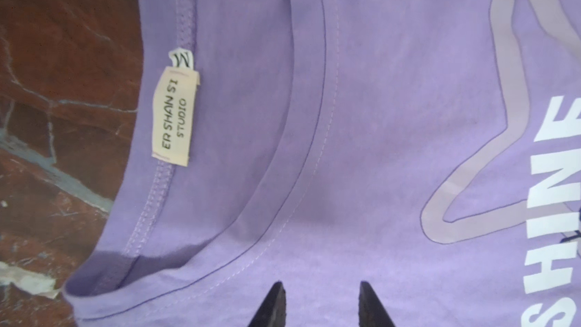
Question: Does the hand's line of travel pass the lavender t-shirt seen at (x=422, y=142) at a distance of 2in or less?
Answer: No.

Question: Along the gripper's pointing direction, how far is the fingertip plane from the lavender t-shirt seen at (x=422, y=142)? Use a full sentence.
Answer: In the pointing direction, the distance still to close between the jaws and the lavender t-shirt seen at (x=422, y=142) is 4.7cm.

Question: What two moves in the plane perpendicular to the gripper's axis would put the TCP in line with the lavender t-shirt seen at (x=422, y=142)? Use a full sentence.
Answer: To center the lavender t-shirt seen at (x=422, y=142) on the tool axis, the gripper moves 5.3cm right and 4.4cm up.

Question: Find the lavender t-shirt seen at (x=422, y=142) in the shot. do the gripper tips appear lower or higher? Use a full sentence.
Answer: In the shot, the gripper tips appear lower than the lavender t-shirt seen at (x=422, y=142).

